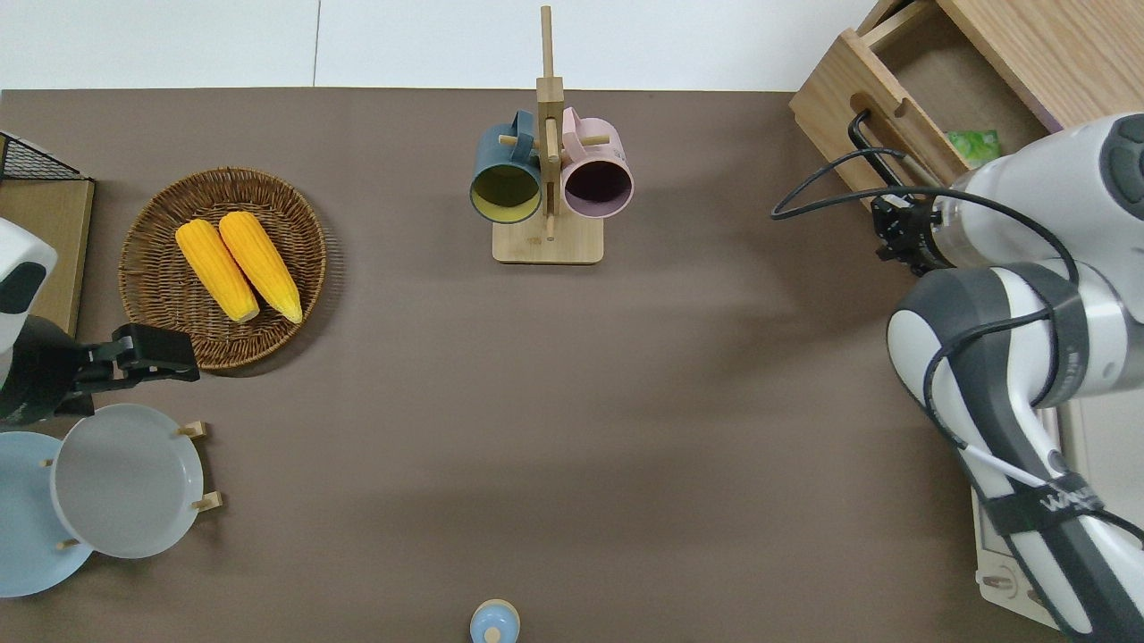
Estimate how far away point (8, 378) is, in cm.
36.4
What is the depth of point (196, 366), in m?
0.512
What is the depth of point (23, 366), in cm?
36.8
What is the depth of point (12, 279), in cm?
34.0
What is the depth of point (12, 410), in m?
0.374
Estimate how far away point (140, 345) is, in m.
0.429
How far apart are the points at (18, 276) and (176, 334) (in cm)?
13.0
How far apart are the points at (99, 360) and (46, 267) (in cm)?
9.3
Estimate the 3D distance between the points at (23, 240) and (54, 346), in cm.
8.0
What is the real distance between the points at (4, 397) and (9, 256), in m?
0.086
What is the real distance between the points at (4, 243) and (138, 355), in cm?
10.8
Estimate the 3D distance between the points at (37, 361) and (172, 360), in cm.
8.3
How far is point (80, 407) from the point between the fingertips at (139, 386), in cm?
4.4
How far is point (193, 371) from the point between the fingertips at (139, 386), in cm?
5.6
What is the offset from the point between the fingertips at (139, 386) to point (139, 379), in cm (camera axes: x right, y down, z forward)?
4.3, -1.1, -6.2
